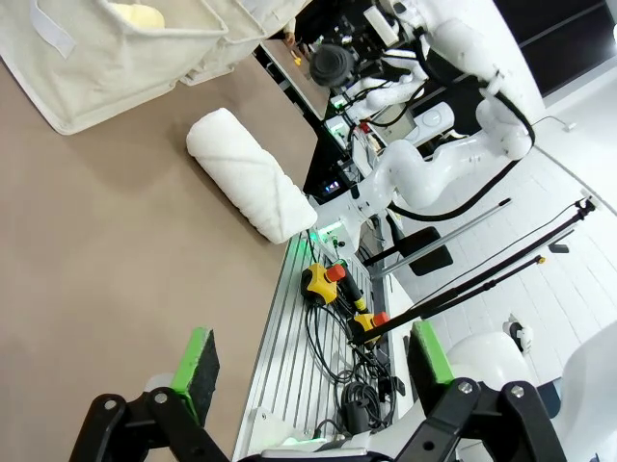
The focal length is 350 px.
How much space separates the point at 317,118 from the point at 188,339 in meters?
1.83

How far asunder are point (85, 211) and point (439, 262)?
259.7cm

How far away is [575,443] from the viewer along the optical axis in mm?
226

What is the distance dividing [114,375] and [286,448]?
1.062 ft

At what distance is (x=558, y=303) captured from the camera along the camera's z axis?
1795 millimetres

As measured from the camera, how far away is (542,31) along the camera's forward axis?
3032 mm

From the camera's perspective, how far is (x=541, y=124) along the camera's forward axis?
3.25 metres

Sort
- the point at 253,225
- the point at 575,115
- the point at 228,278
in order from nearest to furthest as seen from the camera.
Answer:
1. the point at 228,278
2. the point at 253,225
3. the point at 575,115

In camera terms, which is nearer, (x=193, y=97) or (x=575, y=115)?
(x=193, y=97)

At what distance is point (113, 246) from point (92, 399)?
14.2 cm

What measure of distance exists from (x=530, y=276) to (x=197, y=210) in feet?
7.98

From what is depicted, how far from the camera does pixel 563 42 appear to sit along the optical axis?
3001 millimetres

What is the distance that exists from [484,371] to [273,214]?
33.7 centimetres

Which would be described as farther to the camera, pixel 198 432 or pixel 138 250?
pixel 138 250

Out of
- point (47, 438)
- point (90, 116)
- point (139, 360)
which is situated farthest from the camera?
point (90, 116)

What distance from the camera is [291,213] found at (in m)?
0.49

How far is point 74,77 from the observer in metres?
0.25

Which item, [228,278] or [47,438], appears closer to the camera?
[47,438]

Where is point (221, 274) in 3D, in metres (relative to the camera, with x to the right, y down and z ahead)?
(-0.102, 0.045, 0.401)

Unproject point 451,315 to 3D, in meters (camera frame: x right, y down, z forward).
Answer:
(1.058, 0.582, 2.390)

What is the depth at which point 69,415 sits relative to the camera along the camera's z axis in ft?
0.59

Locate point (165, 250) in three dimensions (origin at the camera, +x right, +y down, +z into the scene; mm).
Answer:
(-149, 15, 344)

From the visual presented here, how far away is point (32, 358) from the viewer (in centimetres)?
17.6
